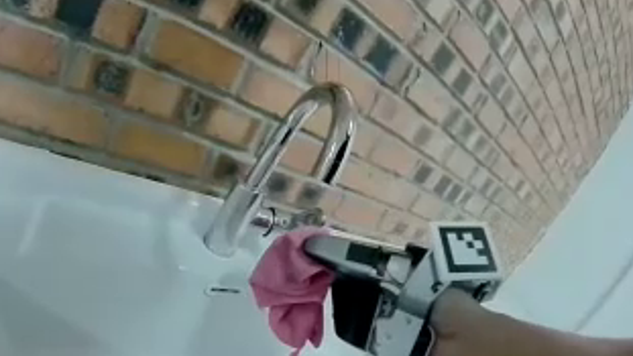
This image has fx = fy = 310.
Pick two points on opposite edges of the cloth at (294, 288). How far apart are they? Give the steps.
Physical span ≈ 12.0 cm
Edges: (281, 238), (310, 344)
Apparent span = √((310 - 281)² + (344 - 238)²) = 110 px
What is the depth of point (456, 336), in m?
0.241
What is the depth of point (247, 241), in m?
0.450
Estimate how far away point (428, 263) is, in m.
0.270
